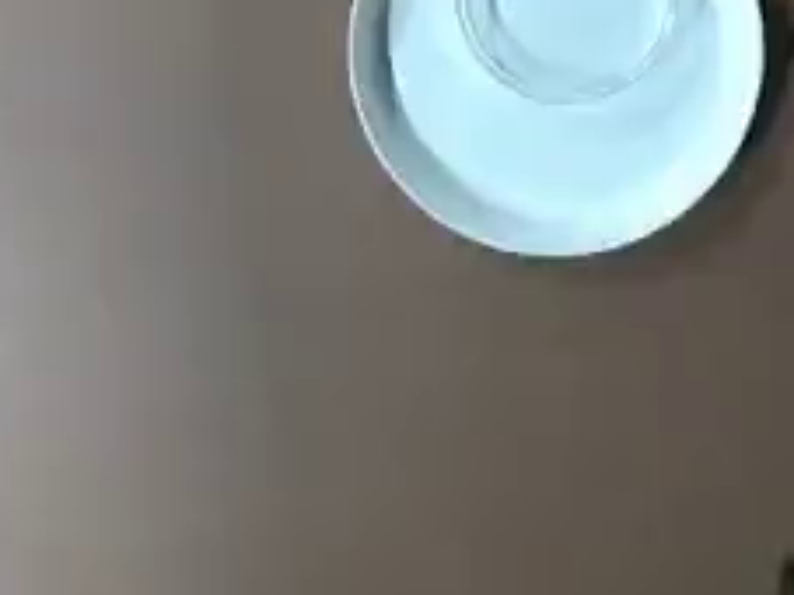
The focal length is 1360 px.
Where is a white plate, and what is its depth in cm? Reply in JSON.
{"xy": [557, 26], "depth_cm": 61.8}
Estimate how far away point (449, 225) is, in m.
0.63
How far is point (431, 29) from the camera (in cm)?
62.2
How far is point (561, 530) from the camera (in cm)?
65.2
